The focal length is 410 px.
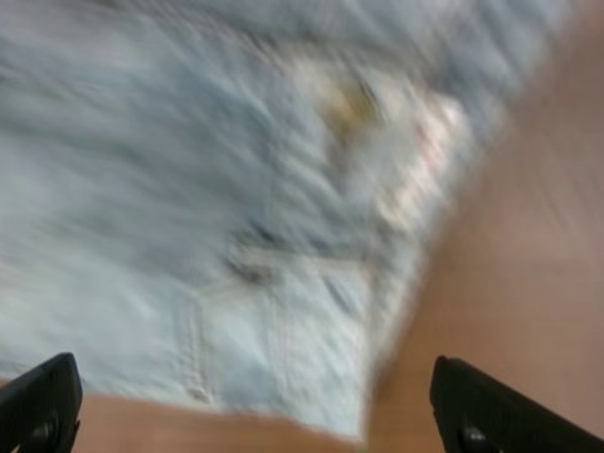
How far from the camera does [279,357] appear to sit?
21.5 cm

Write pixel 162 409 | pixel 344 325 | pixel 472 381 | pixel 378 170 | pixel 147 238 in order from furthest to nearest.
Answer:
pixel 162 409 → pixel 344 325 → pixel 147 238 → pixel 378 170 → pixel 472 381

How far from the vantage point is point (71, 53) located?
0.438 ft

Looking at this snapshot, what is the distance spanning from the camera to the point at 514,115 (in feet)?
0.461

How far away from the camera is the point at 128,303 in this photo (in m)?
0.198

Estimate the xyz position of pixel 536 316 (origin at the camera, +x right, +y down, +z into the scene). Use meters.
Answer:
(0.104, 0.040, 0.192)

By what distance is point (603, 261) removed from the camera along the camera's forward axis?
172 mm

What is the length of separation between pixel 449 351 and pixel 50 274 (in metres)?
0.200

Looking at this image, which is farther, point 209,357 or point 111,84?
point 209,357

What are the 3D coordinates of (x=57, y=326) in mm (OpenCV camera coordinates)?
(-134, 55, 211)

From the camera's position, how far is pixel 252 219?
16.8 centimetres

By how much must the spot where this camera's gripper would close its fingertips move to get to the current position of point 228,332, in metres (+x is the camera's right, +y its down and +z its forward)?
(-0.029, 0.020, 0.112)

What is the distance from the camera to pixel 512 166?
151mm

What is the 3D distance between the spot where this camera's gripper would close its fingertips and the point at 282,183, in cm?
8.2

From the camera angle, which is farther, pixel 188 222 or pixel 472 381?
pixel 188 222

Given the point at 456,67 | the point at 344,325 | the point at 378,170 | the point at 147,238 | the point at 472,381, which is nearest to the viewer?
the point at 472,381

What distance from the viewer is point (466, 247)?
0.172m

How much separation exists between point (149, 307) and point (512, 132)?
174 millimetres

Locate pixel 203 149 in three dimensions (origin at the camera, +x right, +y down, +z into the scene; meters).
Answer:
(-0.037, -0.029, 0.151)

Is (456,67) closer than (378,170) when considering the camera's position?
Yes

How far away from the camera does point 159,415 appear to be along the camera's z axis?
257 mm

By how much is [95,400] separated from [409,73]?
261 mm

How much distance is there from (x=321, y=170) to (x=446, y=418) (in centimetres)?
9.2

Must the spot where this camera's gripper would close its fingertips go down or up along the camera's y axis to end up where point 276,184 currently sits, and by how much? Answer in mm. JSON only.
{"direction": "up", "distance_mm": 51}

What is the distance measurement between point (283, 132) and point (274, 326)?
0.330ft

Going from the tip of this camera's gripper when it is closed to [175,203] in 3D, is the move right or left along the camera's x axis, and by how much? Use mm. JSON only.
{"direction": "left", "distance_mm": 43}

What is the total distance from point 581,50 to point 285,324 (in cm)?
15.4
